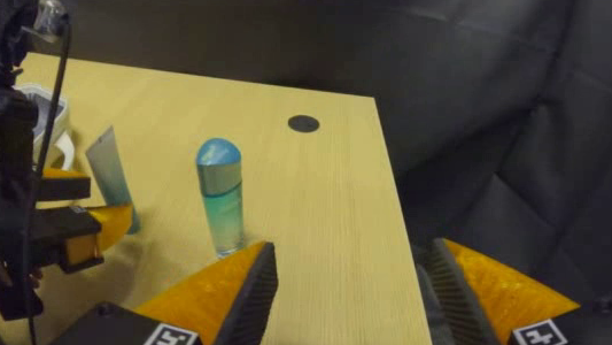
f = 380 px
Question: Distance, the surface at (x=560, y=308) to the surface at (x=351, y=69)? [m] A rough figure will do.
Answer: approximately 0.75 m

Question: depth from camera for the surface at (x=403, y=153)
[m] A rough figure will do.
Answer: approximately 0.91 m

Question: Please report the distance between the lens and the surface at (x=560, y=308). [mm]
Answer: approximately 87 mm

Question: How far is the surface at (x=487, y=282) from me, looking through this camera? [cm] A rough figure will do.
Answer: approximately 11 cm

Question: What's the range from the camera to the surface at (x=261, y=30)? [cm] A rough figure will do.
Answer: approximately 73 cm

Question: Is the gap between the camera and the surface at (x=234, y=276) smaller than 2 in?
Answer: no

